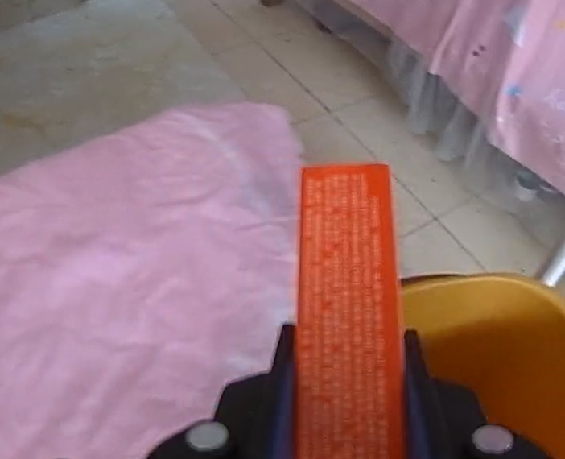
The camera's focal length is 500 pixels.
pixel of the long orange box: (350, 333)
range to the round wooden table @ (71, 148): Not in the image
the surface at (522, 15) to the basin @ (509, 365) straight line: 88.5 centimeters
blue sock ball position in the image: No blue sock ball in this image
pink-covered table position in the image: (115, 237)
